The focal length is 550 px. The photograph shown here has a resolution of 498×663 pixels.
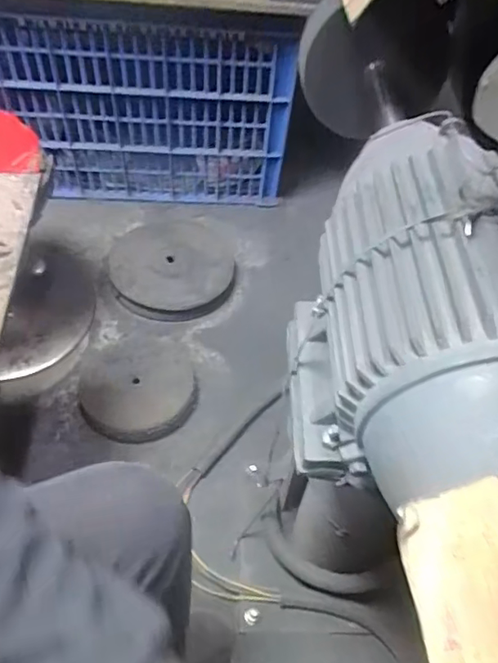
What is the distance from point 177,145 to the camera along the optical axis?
1415mm

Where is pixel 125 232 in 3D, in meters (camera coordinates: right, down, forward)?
(-0.308, -0.244, 1.410)

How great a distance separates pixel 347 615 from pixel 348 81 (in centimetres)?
82.1

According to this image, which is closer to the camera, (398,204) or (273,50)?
(398,204)

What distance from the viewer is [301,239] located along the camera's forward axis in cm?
144.5

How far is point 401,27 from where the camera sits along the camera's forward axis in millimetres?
757

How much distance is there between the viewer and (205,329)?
1.249m

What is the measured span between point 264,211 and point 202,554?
37.43 inches

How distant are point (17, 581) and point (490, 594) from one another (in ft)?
0.760

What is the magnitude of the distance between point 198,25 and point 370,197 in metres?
1.030

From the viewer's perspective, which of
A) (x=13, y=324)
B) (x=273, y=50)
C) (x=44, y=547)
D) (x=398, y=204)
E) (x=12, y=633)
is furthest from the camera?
(x=273, y=50)

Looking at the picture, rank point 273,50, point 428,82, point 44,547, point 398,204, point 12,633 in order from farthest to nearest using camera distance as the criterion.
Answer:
point 273,50, point 428,82, point 398,204, point 44,547, point 12,633

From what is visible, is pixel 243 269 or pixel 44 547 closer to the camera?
pixel 44 547

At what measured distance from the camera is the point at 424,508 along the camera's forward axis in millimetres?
253

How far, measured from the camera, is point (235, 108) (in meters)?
1.378

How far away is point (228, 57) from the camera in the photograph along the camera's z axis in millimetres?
1288

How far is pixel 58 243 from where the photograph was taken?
1.398m

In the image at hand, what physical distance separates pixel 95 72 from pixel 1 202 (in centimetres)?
75.2

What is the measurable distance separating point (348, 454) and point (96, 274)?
0.987 m

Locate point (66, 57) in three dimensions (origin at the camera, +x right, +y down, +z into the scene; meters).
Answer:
(-0.390, -0.584, 1.243)

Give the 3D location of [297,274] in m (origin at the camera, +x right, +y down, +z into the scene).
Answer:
(0.119, -0.138, 1.366)

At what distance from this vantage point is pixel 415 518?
0.814ft

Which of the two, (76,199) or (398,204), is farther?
(76,199)
